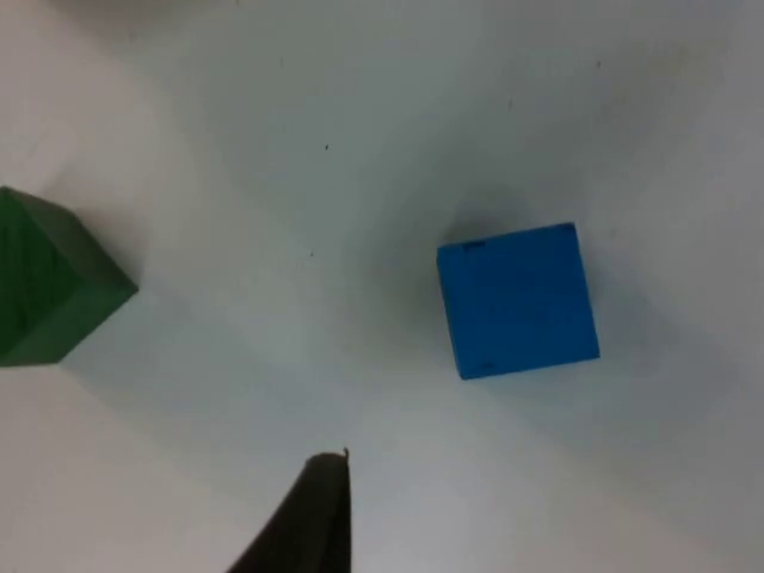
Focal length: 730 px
Which would survive longer if the image were gradually cropped from the left: the green cube located at (62, 285) or the blue cube located at (516, 295)?

the blue cube

Would pulling the green cube located at (62, 285) to the left bring it closer to the centre of the photo?

no

